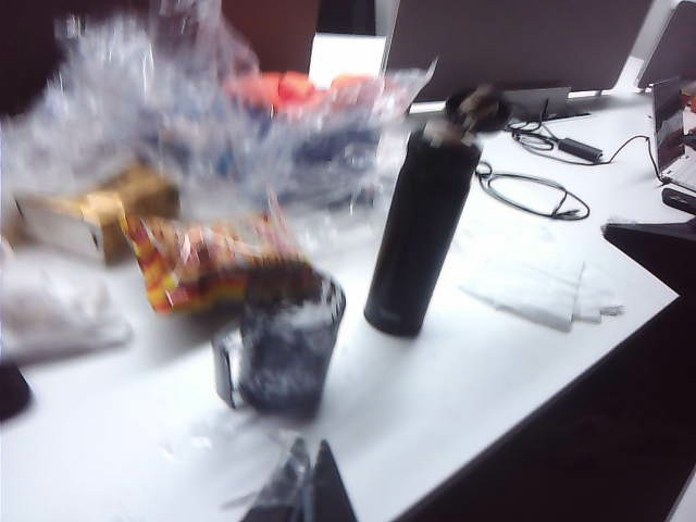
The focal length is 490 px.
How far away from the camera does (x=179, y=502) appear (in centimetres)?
31.9

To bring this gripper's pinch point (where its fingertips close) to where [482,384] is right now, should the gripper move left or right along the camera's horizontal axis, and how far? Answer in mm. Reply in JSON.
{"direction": "right", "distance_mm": 126}

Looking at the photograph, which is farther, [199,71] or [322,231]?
[322,231]

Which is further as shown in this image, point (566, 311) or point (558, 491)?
point (558, 491)

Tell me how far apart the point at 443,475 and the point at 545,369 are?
18.5 centimetres

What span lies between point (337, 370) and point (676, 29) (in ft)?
6.501

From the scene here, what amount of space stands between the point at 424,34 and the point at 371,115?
59.7cm

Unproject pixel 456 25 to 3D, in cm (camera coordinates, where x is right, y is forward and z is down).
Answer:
(22.0, 110.3, -52.7)

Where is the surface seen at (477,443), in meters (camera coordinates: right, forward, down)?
(0.099, 0.406, 0.148)

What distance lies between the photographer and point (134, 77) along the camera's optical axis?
50.7cm

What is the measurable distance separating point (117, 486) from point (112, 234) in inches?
10.26

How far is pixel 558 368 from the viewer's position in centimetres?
50.5

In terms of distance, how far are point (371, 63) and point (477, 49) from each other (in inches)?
16.60

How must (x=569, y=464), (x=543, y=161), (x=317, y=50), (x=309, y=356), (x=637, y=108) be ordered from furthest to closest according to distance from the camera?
(x=637, y=108), (x=317, y=50), (x=569, y=464), (x=543, y=161), (x=309, y=356)

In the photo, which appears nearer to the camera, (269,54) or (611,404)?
(269,54)

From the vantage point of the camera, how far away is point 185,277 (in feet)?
1.380

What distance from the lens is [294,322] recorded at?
0.420 m

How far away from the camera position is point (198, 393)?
1.291 feet

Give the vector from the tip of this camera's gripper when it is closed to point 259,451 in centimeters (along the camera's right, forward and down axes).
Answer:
(-6.2, 26.6, 10.0)

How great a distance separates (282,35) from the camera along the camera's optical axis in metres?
0.849

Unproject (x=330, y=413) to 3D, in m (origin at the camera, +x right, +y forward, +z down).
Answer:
(-0.022, 0.401, 0.123)

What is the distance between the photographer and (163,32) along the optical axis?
52.7cm

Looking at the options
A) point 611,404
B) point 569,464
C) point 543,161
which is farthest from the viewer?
point 611,404

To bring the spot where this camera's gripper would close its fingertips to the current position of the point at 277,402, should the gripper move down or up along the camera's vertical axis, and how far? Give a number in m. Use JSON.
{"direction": "down", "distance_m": 0.070}

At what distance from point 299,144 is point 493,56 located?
846 mm

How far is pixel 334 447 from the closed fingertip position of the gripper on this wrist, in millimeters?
299

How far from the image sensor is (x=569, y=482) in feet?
3.754
